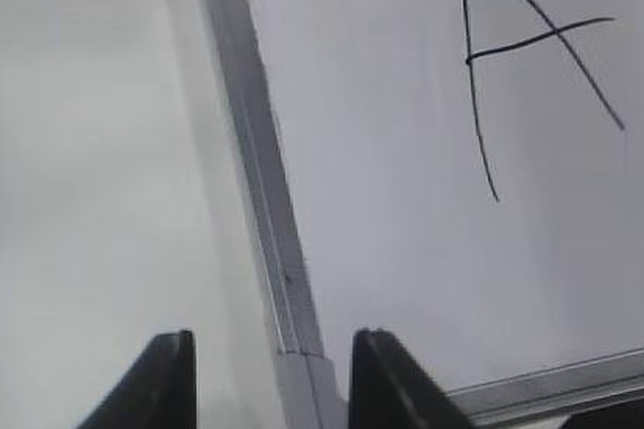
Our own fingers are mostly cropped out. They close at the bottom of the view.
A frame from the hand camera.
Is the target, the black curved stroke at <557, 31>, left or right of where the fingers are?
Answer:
right
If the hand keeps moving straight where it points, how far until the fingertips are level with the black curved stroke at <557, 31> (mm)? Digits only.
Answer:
272
